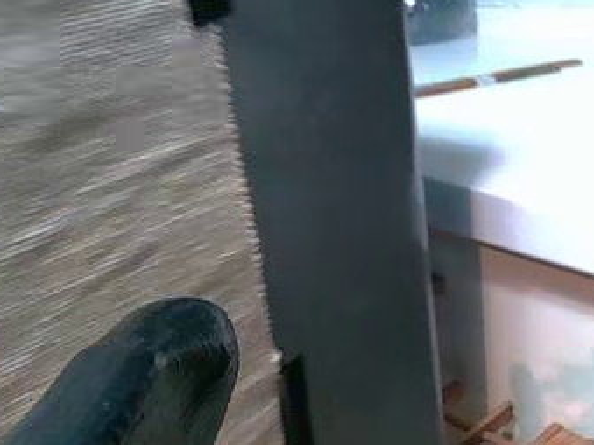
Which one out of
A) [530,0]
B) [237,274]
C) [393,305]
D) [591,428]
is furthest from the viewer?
[530,0]

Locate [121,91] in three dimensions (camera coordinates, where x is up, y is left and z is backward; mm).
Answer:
(37, 49, -217)

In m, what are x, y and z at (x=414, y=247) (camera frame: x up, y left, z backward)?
(-0.012, -0.055, -0.330)

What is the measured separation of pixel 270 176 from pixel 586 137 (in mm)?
330

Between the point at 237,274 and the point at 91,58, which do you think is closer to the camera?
the point at 91,58

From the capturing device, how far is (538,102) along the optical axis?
0.602m

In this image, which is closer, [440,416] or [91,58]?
[91,58]

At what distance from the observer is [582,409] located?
17.79 inches

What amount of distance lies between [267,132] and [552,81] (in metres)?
0.494

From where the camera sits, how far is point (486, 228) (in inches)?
17.68

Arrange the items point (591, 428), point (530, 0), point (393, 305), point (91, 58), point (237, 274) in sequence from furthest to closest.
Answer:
point (530, 0) > point (591, 428) > point (393, 305) > point (237, 274) > point (91, 58)

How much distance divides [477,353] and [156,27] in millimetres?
374

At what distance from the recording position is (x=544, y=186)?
0.433m

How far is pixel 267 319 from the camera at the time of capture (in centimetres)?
27.4

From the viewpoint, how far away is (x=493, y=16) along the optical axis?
3.166ft

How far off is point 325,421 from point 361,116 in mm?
133

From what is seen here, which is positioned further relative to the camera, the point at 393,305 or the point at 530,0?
the point at 530,0

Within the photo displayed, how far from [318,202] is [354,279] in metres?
0.044

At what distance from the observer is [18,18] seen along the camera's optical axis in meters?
0.196

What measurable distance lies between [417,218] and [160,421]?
0.262 meters

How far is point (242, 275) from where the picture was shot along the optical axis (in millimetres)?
261

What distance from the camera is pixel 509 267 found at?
45.4 centimetres

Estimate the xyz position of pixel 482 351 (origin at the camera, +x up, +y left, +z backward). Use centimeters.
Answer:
(-9.5, -13.6, -50.9)
